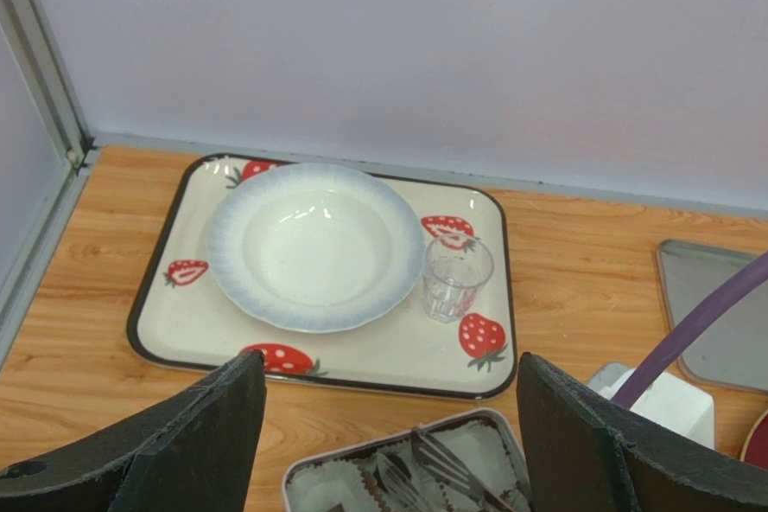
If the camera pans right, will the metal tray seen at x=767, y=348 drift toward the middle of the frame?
yes

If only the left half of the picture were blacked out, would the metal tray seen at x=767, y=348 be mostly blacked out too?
no

